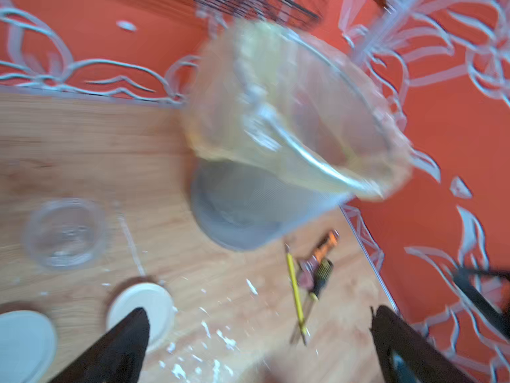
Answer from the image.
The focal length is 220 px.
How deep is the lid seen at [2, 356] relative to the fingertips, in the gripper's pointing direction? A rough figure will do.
Something like 7cm.

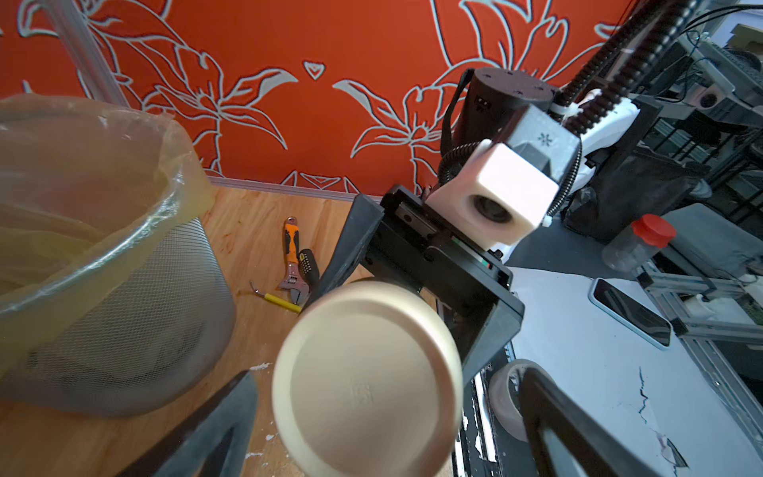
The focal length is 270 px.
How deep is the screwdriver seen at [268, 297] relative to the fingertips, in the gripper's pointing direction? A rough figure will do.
Something like 32cm.

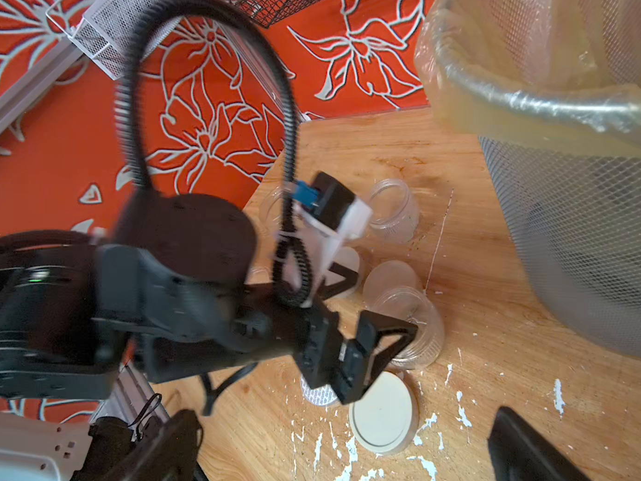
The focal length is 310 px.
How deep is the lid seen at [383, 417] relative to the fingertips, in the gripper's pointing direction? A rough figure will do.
Something like 18cm.

